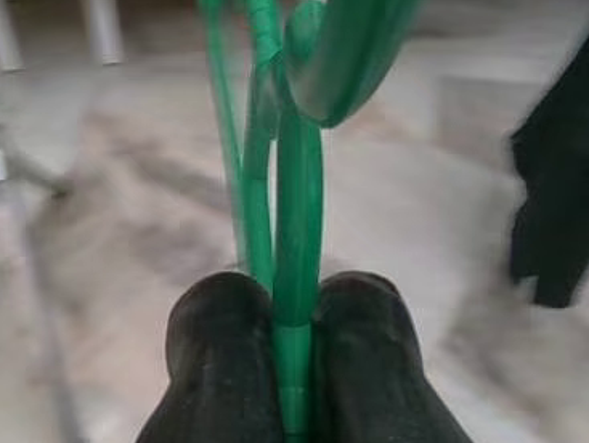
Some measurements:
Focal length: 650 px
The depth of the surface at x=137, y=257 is 36.7in.
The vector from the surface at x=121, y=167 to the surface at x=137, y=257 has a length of 7.5in.
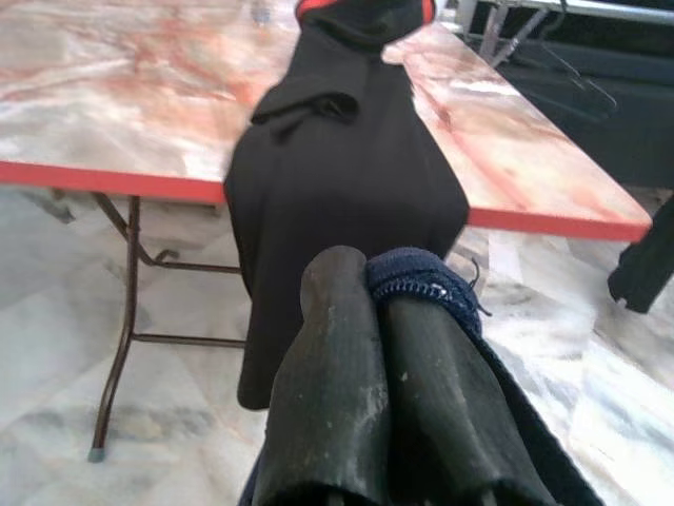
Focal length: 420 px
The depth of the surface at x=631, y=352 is 49.2in.
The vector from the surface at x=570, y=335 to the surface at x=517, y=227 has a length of 44.7in.
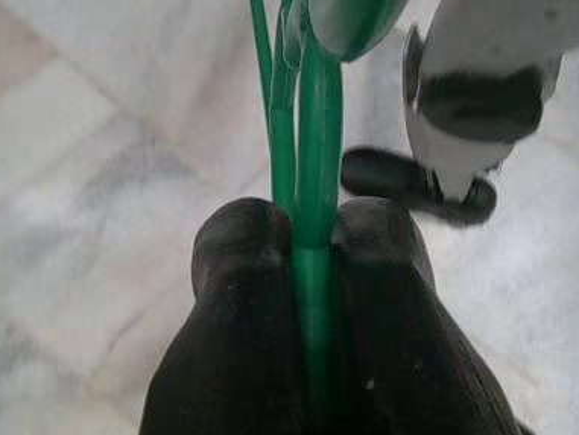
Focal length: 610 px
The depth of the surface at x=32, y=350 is 27.2in.
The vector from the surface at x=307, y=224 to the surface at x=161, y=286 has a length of 25.6in.
